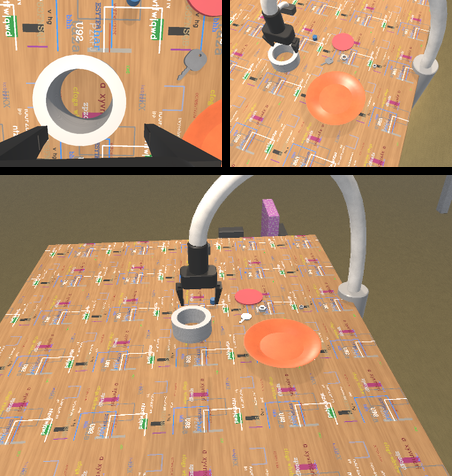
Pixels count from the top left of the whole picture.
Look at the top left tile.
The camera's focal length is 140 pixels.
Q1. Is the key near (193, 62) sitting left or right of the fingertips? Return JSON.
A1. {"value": "right"}

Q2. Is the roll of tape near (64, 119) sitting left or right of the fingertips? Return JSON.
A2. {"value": "left"}

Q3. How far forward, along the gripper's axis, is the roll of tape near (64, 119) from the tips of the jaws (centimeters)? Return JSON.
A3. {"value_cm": 6.7}

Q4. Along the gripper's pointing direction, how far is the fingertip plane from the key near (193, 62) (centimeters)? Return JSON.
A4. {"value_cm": 9.0}

